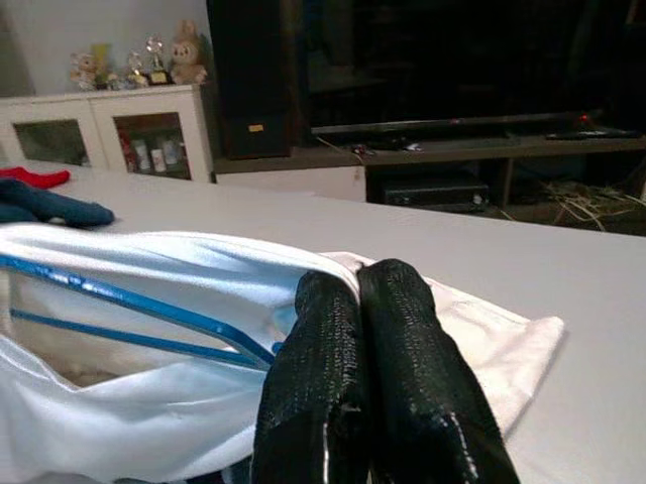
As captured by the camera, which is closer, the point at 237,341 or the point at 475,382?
the point at 475,382

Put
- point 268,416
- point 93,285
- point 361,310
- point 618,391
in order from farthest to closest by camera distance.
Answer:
point 618,391
point 93,285
point 361,310
point 268,416

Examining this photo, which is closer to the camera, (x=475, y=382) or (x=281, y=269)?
(x=475, y=382)

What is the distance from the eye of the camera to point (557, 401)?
0.29 meters

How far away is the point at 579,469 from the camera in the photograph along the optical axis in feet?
0.79

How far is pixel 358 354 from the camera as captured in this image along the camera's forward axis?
0.209 feet

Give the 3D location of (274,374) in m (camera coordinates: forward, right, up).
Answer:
(0.065, -0.008, -0.022)

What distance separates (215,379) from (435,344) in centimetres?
8.8

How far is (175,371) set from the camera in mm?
133

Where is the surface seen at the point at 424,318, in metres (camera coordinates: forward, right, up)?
(0.072, 0.018, -0.014)

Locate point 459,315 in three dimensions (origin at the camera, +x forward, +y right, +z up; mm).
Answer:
(385, 129, -72)

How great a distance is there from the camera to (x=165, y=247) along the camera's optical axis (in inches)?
4.50

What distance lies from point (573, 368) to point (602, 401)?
0.112 ft

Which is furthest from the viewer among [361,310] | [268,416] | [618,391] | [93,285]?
[618,391]

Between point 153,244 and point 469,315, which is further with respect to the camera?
point 469,315

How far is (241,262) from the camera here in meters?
0.11

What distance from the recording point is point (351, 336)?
0.07 metres

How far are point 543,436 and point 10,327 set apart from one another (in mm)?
300

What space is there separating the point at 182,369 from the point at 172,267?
0.127 feet

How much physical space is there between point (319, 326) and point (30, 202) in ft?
2.27

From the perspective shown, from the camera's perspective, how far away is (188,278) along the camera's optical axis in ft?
0.38

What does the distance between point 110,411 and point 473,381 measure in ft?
0.45

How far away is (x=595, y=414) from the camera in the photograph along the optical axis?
0.28 meters
